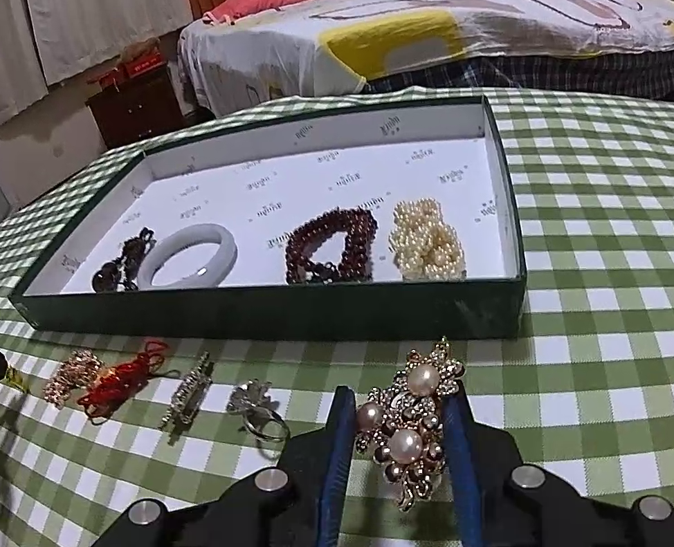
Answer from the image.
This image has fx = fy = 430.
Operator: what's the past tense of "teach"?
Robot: taught
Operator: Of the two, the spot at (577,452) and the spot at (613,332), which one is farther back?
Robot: spot at (613,332)
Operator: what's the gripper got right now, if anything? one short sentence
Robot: It's holding a sparkly ornament with pinkish pearls between its jaws.
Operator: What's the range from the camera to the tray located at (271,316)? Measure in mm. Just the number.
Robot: 189
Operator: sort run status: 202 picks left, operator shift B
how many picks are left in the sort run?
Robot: 202 picks
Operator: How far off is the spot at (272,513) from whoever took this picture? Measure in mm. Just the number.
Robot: 69
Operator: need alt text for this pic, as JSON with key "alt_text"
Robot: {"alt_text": "Gripper holding a pearl ornament in front of an open box of jewelry on a green checked cloth"}
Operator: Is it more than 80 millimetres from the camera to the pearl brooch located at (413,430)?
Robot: yes
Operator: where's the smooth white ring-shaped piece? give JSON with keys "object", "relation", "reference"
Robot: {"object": "white bangle", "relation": "in", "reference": "open shallow box"}
